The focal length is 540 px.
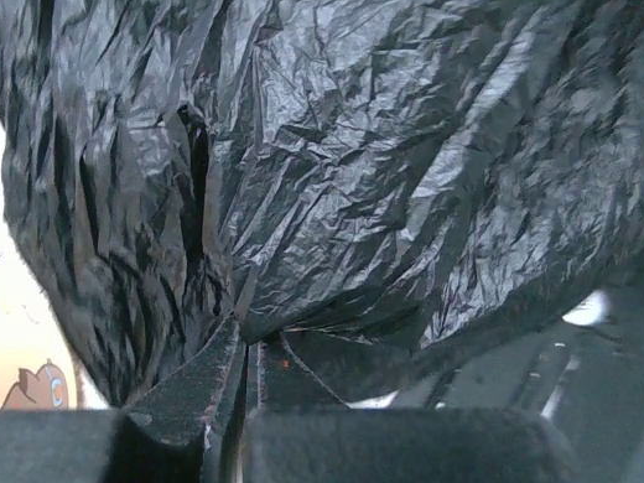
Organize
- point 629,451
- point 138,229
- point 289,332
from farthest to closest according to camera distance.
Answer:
point 629,451 → point 138,229 → point 289,332

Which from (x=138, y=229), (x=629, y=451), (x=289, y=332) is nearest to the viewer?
(x=289, y=332)

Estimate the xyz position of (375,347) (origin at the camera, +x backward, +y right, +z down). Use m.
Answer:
(-0.137, 0.013, 0.027)

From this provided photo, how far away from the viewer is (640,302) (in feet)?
1.224

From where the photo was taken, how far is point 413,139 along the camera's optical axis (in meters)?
0.134

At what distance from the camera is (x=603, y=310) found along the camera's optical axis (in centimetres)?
37.2

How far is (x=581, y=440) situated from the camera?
356 millimetres

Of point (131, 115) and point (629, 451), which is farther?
point (629, 451)

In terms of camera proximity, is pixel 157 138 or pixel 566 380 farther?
pixel 566 380

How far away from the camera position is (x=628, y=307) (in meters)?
0.372

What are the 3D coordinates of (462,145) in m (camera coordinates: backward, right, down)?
(-0.139, 0.035, -0.024)

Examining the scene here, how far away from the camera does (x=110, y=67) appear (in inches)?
5.65

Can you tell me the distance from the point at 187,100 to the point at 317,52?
1.36 inches

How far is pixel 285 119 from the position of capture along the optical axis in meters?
0.127

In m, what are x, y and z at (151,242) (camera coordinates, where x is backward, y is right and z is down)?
(-0.143, -0.047, 0.000)

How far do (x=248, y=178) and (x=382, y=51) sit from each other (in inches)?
1.79

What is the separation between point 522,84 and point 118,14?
110 millimetres

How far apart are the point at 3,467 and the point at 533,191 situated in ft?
0.473

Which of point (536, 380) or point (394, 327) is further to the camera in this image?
point (536, 380)

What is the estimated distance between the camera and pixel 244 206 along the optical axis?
124 millimetres

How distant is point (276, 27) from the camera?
132 mm

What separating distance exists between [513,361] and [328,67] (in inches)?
11.58

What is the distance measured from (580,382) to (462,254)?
0.273 metres
